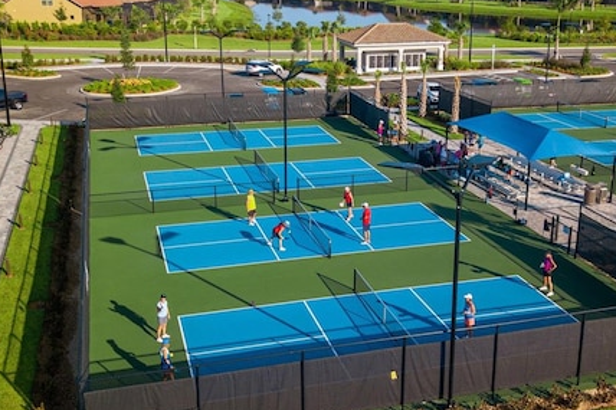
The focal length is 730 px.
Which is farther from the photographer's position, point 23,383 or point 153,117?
point 153,117

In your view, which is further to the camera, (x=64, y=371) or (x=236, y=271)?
(x=236, y=271)

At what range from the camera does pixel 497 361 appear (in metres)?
16.4

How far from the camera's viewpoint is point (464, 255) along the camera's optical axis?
24.2 metres

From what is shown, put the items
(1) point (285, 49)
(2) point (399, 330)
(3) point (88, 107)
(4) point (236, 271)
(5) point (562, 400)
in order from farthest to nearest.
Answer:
(1) point (285, 49) → (3) point (88, 107) → (4) point (236, 271) → (2) point (399, 330) → (5) point (562, 400)

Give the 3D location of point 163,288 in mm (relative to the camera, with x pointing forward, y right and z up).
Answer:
(22142, -4287, -2470)

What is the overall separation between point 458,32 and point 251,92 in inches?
1002

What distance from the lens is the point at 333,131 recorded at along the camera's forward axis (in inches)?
1678

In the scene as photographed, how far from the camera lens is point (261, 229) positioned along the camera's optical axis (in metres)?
26.8

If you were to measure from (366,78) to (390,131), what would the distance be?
19974mm

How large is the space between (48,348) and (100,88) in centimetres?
3624

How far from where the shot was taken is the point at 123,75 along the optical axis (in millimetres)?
59237

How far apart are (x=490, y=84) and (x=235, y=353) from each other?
4101cm

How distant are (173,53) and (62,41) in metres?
16.7

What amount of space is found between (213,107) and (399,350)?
3111 cm

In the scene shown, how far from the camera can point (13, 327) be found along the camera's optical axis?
20.2 metres

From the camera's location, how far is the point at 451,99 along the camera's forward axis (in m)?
45.2

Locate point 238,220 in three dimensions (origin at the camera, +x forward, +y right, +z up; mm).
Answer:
(27797, -2622, -586)

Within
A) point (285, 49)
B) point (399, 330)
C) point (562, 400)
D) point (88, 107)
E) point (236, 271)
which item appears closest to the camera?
point (562, 400)

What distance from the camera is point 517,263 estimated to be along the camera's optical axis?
2363 cm

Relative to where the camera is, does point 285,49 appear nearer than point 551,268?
No

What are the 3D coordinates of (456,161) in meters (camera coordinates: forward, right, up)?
(33.84, 6.99, 2.02)

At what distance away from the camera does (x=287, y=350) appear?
60.2 feet
